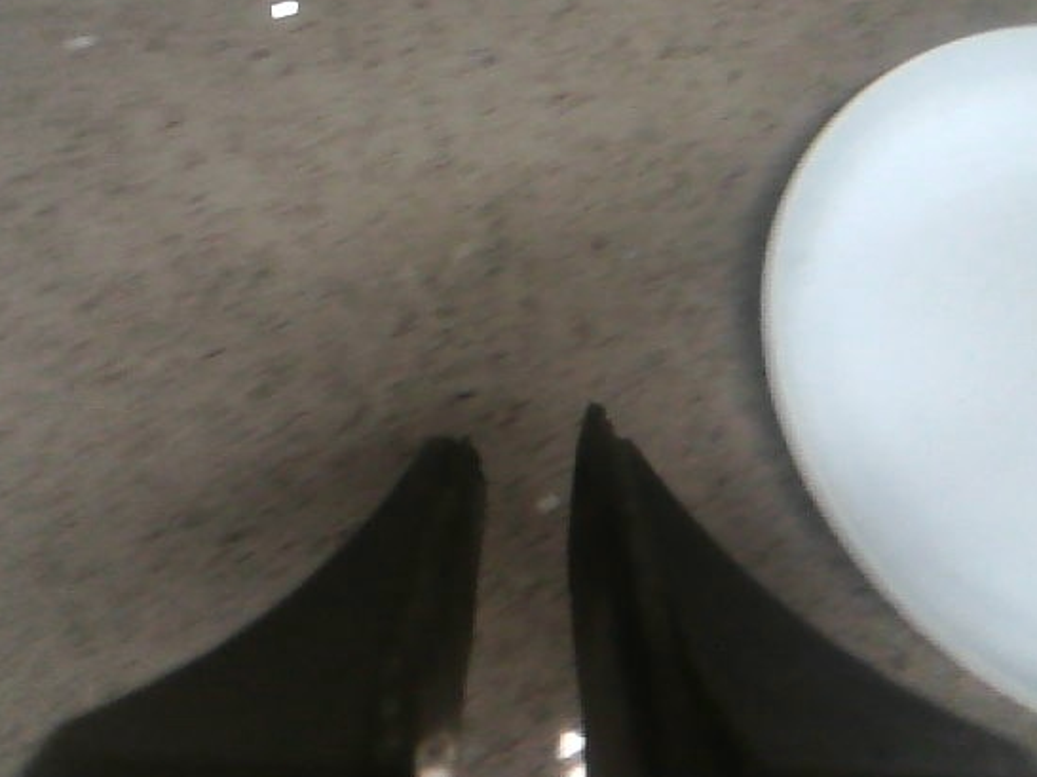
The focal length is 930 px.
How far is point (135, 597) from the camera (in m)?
0.222
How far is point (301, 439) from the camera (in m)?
0.233
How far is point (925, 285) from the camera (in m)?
0.245
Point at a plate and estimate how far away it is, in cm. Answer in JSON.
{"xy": [950, 287], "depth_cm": 24.5}
